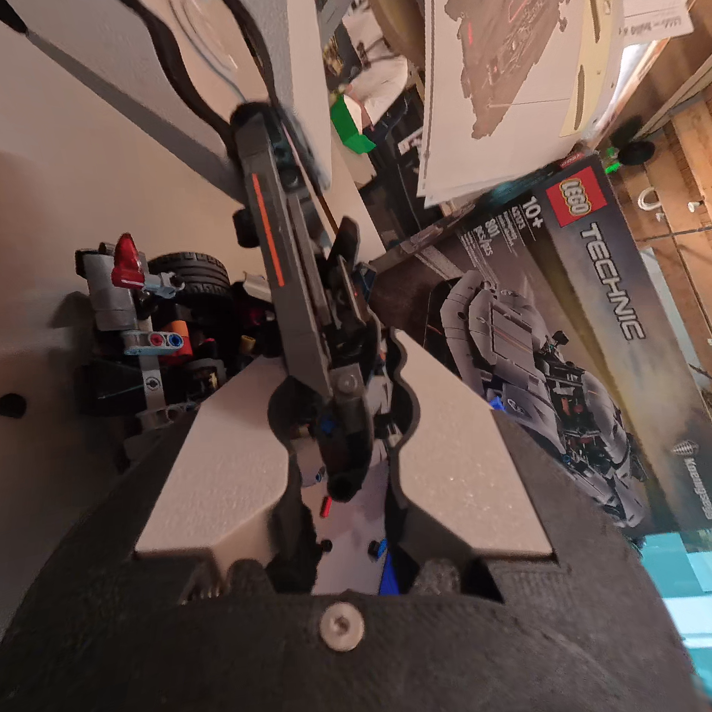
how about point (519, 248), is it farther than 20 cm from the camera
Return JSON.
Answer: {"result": true}
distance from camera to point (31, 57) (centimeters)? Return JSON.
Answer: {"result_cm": 19.4}
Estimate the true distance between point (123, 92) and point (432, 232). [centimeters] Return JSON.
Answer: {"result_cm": 40.5}
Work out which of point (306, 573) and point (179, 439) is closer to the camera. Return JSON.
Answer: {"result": "point (179, 439)"}
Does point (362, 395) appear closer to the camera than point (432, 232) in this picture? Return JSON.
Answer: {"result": true}
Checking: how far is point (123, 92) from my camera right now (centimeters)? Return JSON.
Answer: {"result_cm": 8.7}
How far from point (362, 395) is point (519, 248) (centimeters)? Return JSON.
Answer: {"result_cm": 37.0}
